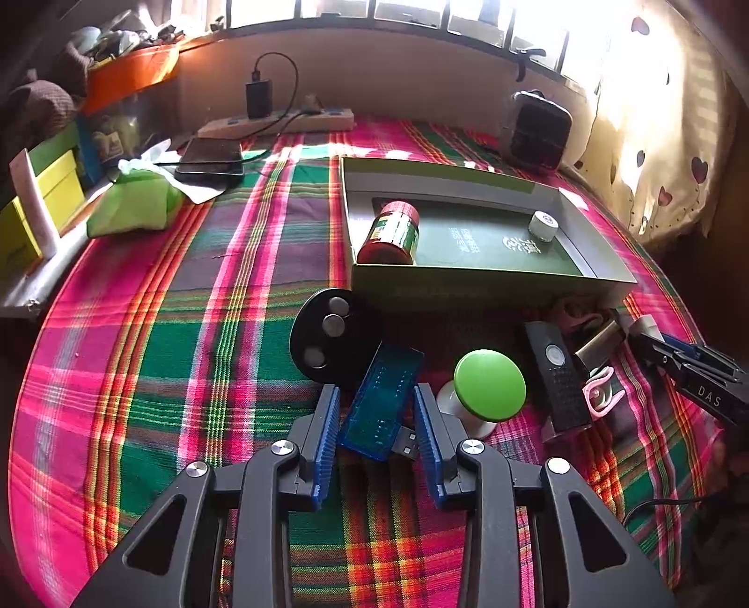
1. What's the camera depth reading for the green-topped knob?
1: 6.7 inches
2: 10.5 inches
3: 4.3 inches
3
2. how wide the translucent blue USB dongle is?
1: 1.5 inches
2: 0.8 inches
2
3. Which is closer to the camera if you compare the red-capped bottle and the black disc?
1: the black disc
2: the red-capped bottle
1
4. Tell me the distance from the viewpoint to the shallow green-lined box.
1: 9.4 inches
2: 5.8 inches
3: 3.6 inches
4: 2.2 inches
2
5. Could you figure out which of the small white jar and the black remote is farther away?
1: the black remote
2: the small white jar
2
6. Now find how far the shallow green-lined box at (492, 281) is from the green-topped knob at (489, 385).
1: 5.4 inches
2: 2.5 inches
3: 1.2 inches
2
